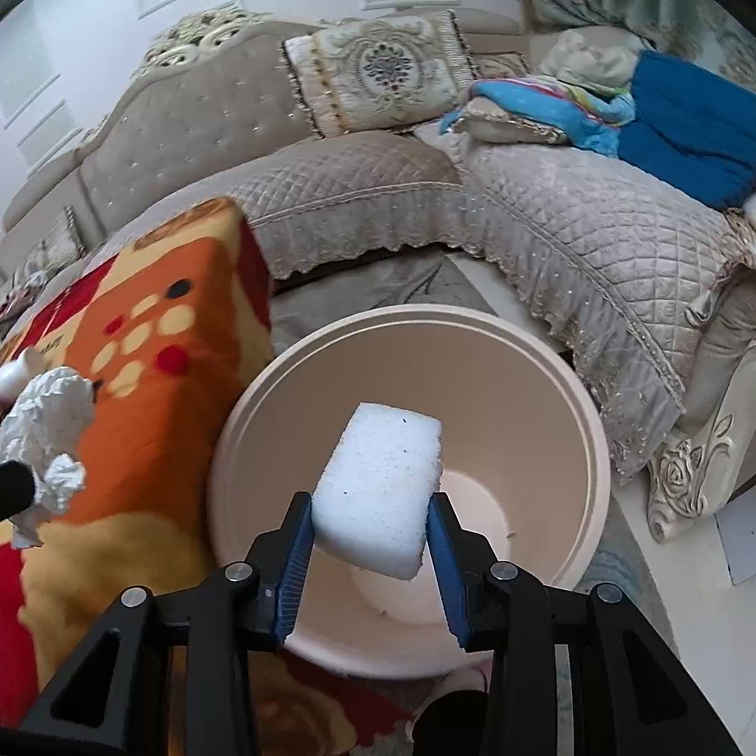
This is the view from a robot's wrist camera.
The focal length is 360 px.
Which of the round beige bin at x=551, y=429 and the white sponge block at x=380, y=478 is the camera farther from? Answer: round beige bin
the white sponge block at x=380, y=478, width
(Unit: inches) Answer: 1.4
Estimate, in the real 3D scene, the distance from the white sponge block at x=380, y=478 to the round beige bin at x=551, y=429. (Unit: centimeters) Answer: 18.5
